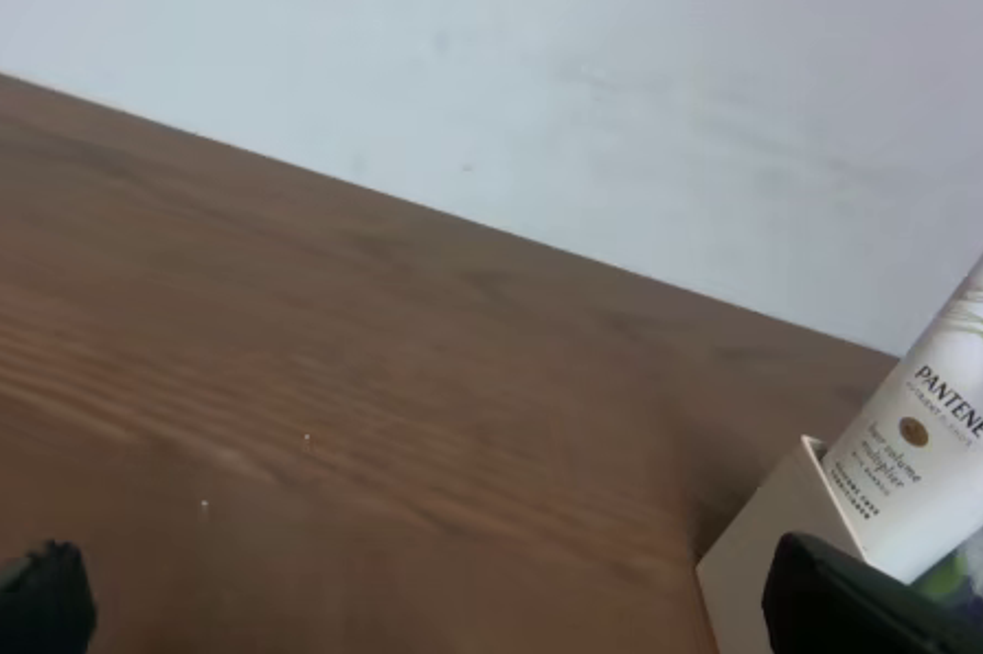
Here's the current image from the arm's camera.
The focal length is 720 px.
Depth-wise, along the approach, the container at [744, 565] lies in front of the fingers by sixteen centimetres.
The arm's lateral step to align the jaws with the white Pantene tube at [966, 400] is nineteen centimetres right.
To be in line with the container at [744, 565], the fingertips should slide fifteen centimetres right.
